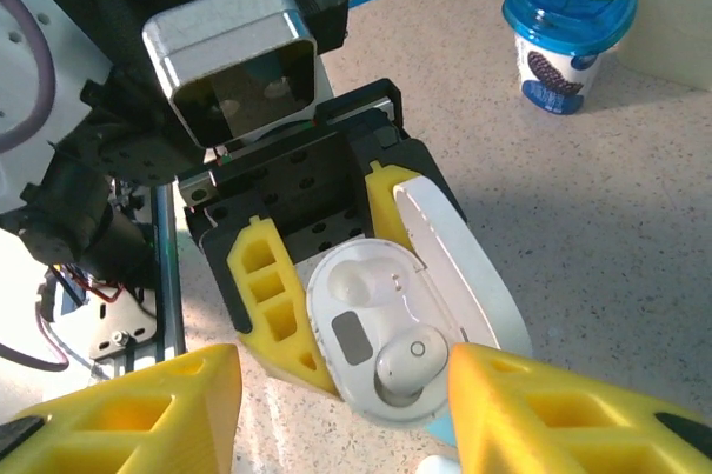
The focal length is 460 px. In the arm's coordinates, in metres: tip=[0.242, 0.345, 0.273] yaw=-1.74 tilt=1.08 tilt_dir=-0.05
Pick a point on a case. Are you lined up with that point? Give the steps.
Case: pixel (359, 315)
Going straight down, the gripper lands at: (381, 409)
Gap right in the picture: about -0.005 m
Gap up in the picture: about 0.027 m
Picture right, in the arm's axes = (cos(yaw), sin(yaw)) = (cos(-1.74), sin(-1.74)) = (-0.168, -0.986)
Picture up, in the arm's axes = (-sin(yaw), cos(yaw)) = (0.986, -0.168)
Move = gap right * picture right + gap up * picture up = -0.005 * (-0.168, -0.986) + 0.027 * (0.986, -0.168) = (0.027, 0.000) m
Target = tip + move = (0.242, 0.345) + (0.027, 0.000) = (0.269, 0.345) m
Distance to move = sqrt(0.027^2 + 0.000^2) = 0.027 m
Lined up (within 0.02 m)? 0.027 >= 0.02, so no
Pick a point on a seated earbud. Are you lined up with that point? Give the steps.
Seated earbud: pixel (412, 362)
Going straight down, the gripper lands at: (381, 409)
Gap right in the picture: about 0.010 m
Gap up in the picture: about 0.011 m
Picture right, in the arm's axes = (cos(yaw), sin(yaw)) = (cos(-1.74), sin(-1.74)) = (-0.168, -0.986)
Picture up, in the arm's axes = (-sin(yaw), cos(yaw)) = (0.986, -0.168)
Move = gap right * picture right + gap up * picture up = 0.010 * (-0.168, -0.986) + 0.011 * (0.986, -0.168) = (0.009, -0.012) m
Target = tip + move = (0.242, 0.345) + (0.009, -0.012) = (0.251, 0.333) m
Distance to move = sqrt(0.009^2 + (-0.012)^2) = 0.015 m
Lined up (within 0.02 m)? 0.015 < 0.02, so yes
